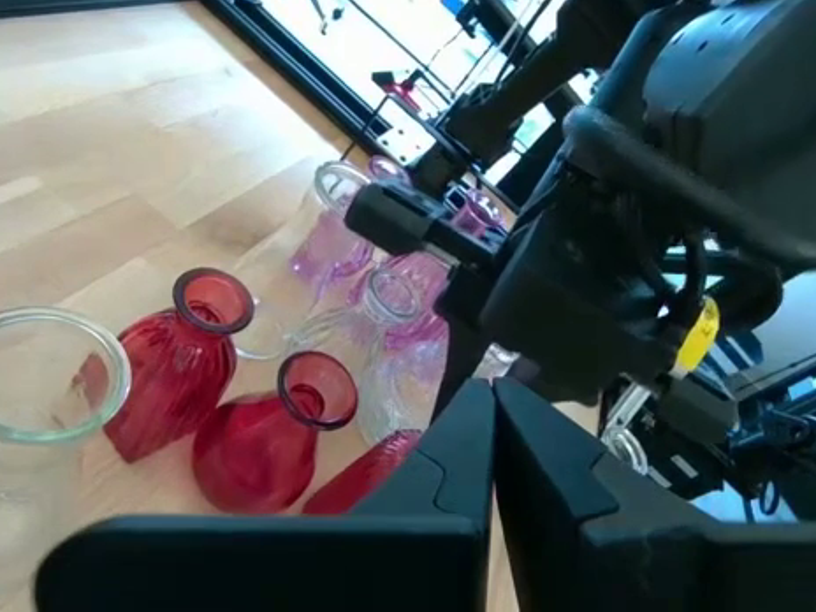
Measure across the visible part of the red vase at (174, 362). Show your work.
Actual size ≈ 5.7 cm
Edges: (136, 324), (215, 403)
Size in pixels = √((215 − 136)² + (403 − 324)²) = 112 px
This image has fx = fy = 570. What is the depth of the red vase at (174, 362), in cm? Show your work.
Depth = focal length × actual size ÷ size in pixels = 570 × 5.7 ÷ 112 = 29.0 cm
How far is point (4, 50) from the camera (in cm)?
46.7
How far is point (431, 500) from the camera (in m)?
0.061
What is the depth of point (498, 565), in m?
0.471
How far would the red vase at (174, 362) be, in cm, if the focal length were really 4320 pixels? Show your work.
Depth = focal length × actual size ÷ size in pixels = 4320 × 5.7 ÷ 112 = 219.9 cm
